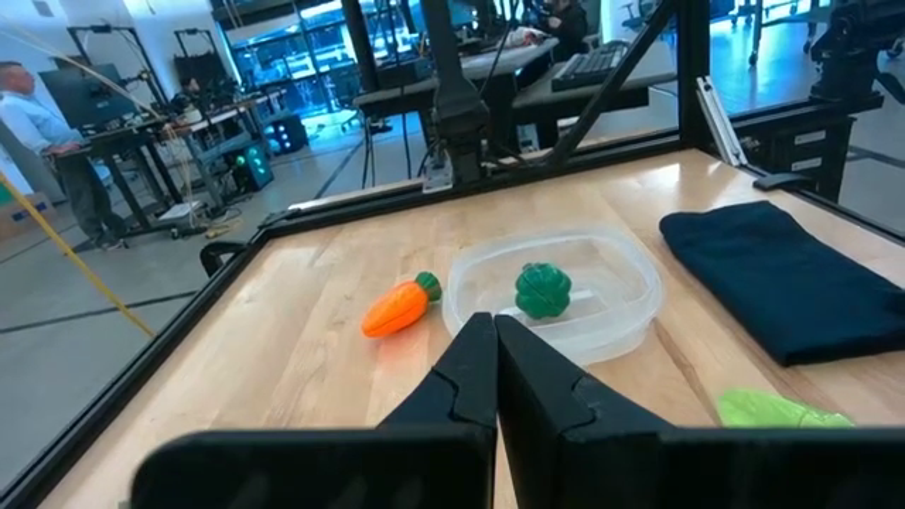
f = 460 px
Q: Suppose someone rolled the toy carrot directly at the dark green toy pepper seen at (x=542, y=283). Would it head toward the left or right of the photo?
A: Right
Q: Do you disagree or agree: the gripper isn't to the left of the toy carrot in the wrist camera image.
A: Agree
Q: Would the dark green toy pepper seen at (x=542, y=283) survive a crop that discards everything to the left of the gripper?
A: Yes
